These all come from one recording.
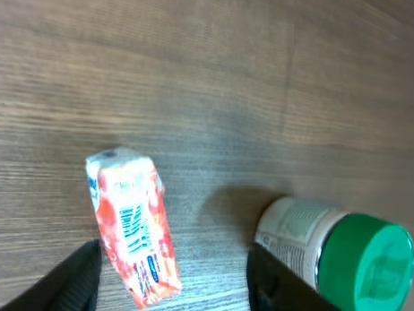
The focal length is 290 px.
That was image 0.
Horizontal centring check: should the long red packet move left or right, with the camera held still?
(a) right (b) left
a

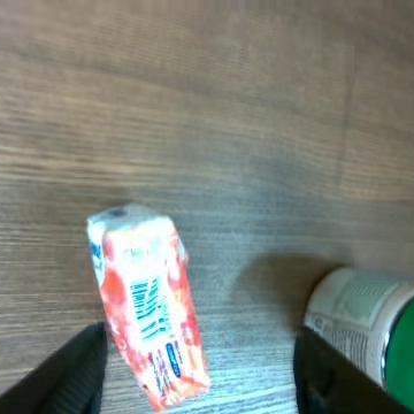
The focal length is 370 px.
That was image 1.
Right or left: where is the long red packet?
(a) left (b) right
a

